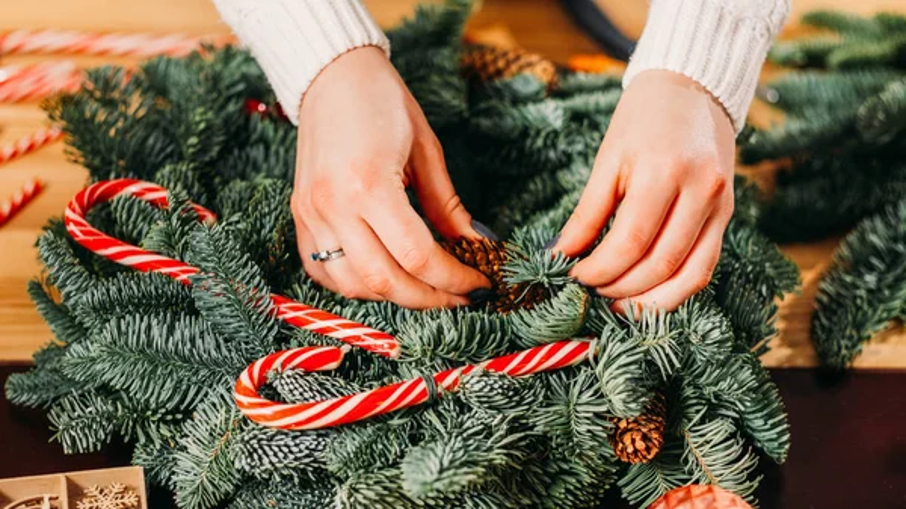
> Check which of the orange ornament seen at 595,64 and the pine cone seen at 494,272 is farther from the camera.
The orange ornament.
> Please tell me the depth of the spot at 59,73 as seen from the camera. Answer in metres.
0.635 m.
> Tell me how far it is between the spot at 328,61 and the orange ornament seen at 595,64. Answer in metres.
0.234 m.
> what depth is the spot at 41,206 at
Answer in metres.
0.570 m.
> Depth estimate for the spot at 302,17, please. Answer in metres.
0.476 m.
> Work out how far the pine cone seen at 494,272 is from the spot at 59,73. Answer in metres.
0.295 m.
> What is the distance between the camera and the spot at 328,61, in metres?
0.467 m.
> How far apart, point to point, are the spot at 302,17 and the spot at 41,206, in metres?
0.172 m.
